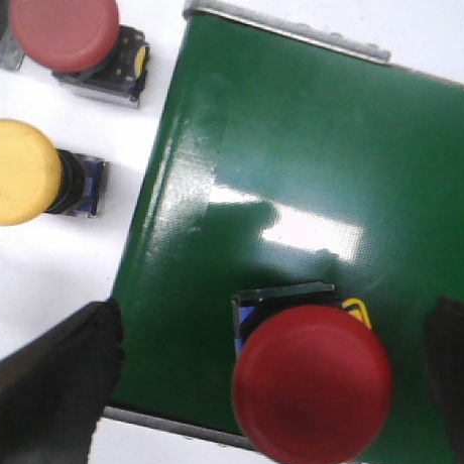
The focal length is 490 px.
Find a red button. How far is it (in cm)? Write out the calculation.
Position in the image: (311, 383)
Edges: (232, 387), (391, 387)
Apparent span = 391 - 232 = 159 px
Actual span ~ 4.1 cm
Distance from the camera = focal length * actual span / apparent span = 490 * 4.1 / 159 = 12.6 cm
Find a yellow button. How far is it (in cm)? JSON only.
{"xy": [8, 171], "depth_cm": 17.7}
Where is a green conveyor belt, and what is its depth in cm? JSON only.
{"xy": [375, 192], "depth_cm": 19.2}
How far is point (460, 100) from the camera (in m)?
0.19
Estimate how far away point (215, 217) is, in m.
0.19
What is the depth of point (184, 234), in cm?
18.6
